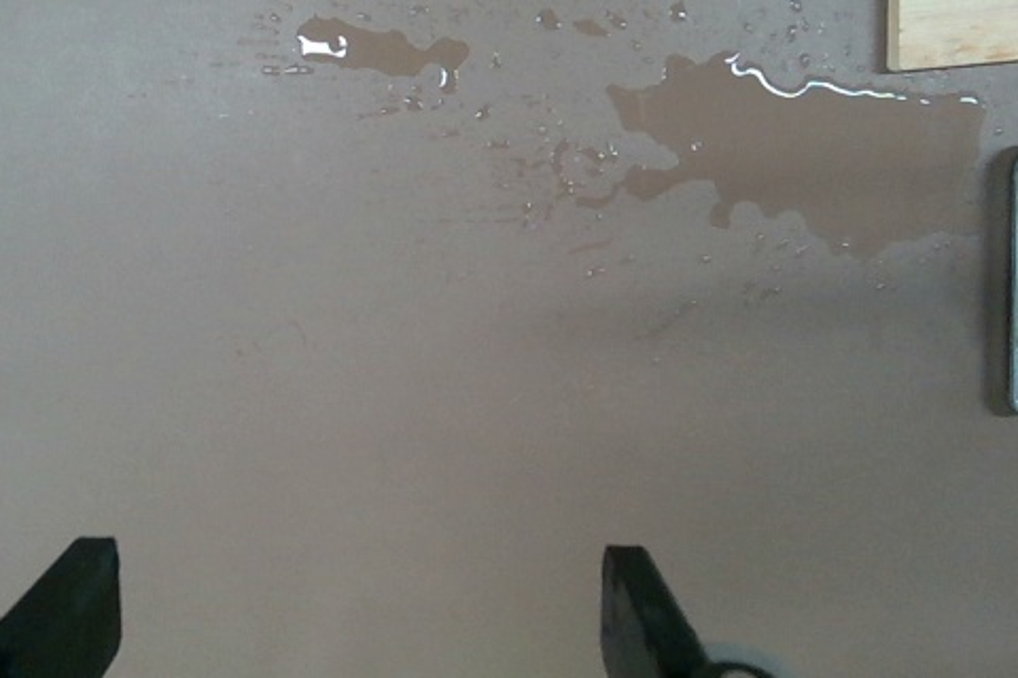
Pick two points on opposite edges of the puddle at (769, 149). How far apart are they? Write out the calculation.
Physical span ≈ 25.9 cm
Endpoints: (621, 123), (974, 187)
Apparent span = √((974 - 621)² + (187 - 123)²) = 359 px
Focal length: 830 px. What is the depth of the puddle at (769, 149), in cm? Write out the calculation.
Depth = focal length × physical span / apparent span = 830 × 25.9 / 359 = 59.9 cm
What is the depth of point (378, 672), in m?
0.679
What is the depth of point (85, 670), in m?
0.134
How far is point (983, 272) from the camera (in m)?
0.599
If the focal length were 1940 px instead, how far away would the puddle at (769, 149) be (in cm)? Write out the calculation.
Depth = focal length × physical span / apparent span = 1940 × 25.9 / 359 = 140.0 cm
